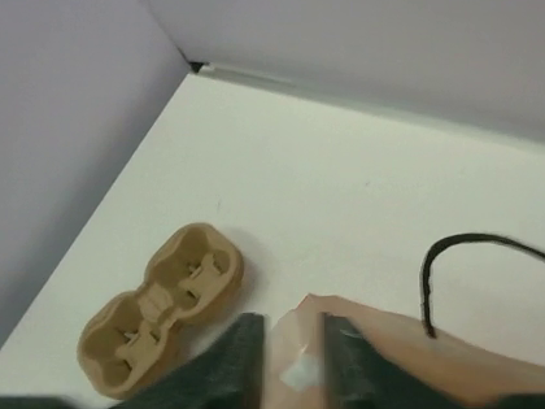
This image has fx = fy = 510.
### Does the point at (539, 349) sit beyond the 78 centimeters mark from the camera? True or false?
False

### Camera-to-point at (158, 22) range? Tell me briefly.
The point at (158, 22) sits 80.1 centimeters from the camera.

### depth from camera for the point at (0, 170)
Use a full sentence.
From the lens, the point at (0, 170) is about 67.7 centimeters away.

